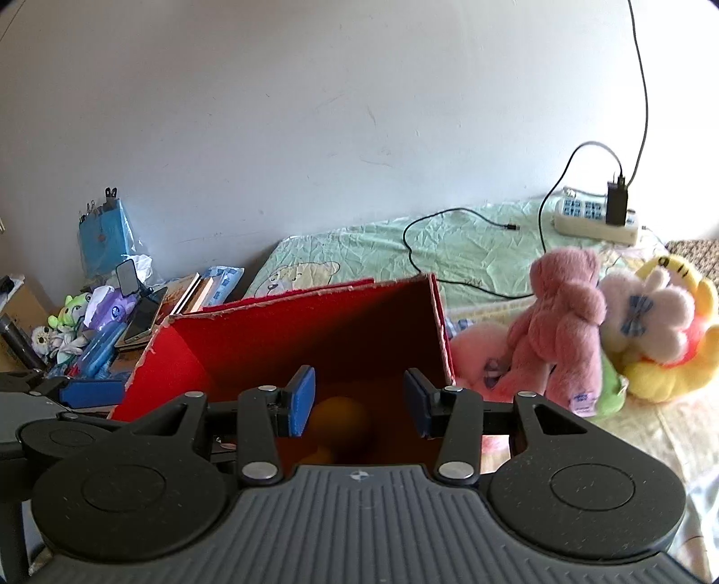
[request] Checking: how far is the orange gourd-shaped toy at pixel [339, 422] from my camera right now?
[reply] approximately 230 mm
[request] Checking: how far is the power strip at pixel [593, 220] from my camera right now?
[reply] approximately 385 mm
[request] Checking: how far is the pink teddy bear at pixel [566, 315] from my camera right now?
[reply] approximately 189 mm
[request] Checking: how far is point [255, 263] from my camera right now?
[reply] approximately 656 mm
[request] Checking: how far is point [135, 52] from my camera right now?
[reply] approximately 417 mm
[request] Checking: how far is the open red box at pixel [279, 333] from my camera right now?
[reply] approximately 275 mm
